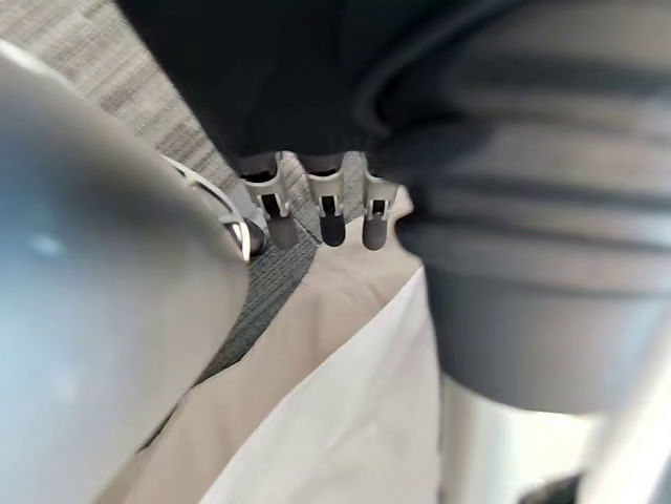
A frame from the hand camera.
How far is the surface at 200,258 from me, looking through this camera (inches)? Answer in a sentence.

The surface at 200,258 has a depth from the camera of 4.4 inches.

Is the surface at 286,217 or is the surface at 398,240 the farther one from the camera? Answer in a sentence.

As for the surface at 286,217 and the surface at 398,240, the farther away is the surface at 286,217.

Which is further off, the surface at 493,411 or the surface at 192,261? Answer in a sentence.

In terms of distance to the camera, between the surface at 493,411 and the surface at 192,261 the larger belongs to the surface at 192,261.

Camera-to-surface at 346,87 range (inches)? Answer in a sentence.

The distance between the lens and the surface at 346,87 is 2.5 inches.

